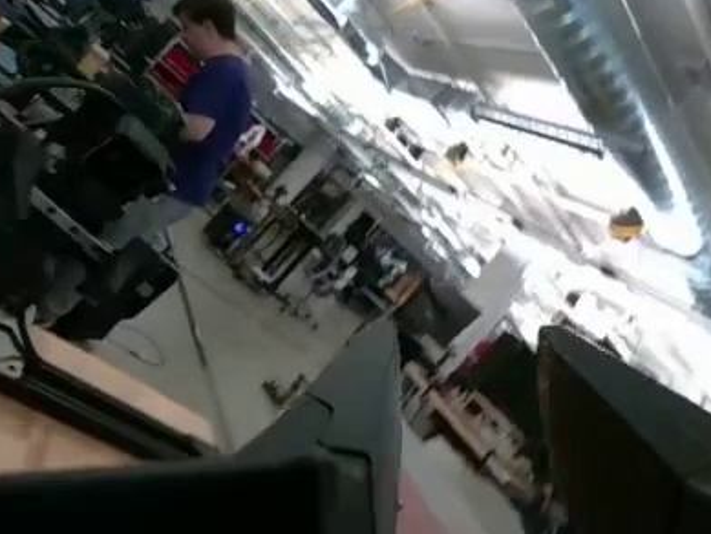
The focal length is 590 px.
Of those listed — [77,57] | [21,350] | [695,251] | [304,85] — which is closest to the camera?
[21,350]

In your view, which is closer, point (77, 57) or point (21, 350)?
point (21, 350)

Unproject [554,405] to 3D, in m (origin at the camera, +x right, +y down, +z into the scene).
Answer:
(0.030, 0.021, 0.088)

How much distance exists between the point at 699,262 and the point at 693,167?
2.451 feet

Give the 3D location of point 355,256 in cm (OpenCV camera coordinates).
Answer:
(1.5, -9.3, 538.9)

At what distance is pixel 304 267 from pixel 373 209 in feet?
2.692

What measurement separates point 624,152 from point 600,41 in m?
0.838

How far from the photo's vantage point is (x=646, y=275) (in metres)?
4.523

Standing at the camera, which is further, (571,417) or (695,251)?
(695,251)

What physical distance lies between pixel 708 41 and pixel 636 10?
0.498 meters

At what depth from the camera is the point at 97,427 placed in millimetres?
759

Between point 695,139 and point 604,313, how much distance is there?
191.8 cm

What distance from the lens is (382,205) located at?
17.786ft

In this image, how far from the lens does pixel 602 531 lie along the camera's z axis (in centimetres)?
7.3

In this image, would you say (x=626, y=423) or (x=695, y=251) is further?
(x=695, y=251)

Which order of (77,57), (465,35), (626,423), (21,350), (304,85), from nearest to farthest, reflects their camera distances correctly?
(626,423)
(21,350)
(77,57)
(465,35)
(304,85)

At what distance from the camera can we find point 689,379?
4.269 meters

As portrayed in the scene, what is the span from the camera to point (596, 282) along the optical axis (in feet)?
15.539

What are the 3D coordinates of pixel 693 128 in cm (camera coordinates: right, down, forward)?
(196.3, -80.1, 323.6)

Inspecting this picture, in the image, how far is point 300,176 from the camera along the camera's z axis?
5446 millimetres

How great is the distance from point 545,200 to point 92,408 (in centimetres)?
474.5

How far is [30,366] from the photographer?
74.3 centimetres

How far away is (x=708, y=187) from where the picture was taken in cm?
339.1
